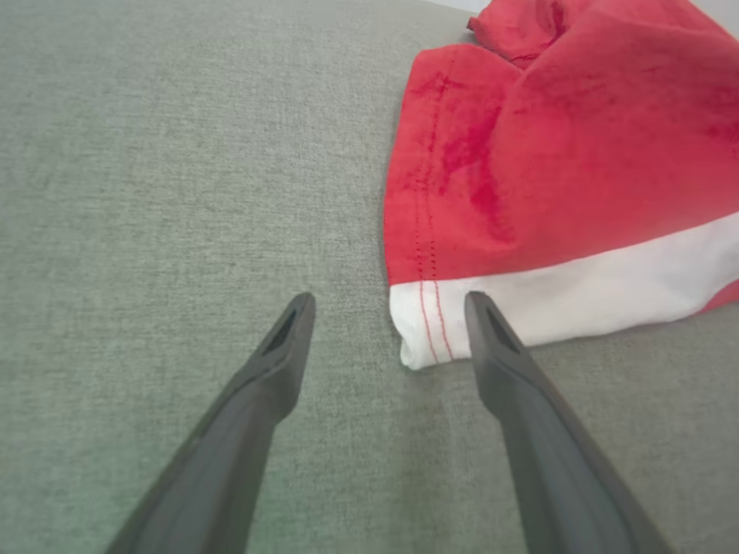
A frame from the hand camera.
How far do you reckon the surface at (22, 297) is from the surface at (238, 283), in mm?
Roughly 61 mm.
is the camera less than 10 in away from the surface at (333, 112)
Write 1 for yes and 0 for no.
1
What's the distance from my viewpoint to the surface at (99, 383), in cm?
I'd estimate 10.3 cm.
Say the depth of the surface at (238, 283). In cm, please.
About 12.6 cm from the camera.
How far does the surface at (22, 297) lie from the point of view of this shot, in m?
About 0.110 m from the camera.
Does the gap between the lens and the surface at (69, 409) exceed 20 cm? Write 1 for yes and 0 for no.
0
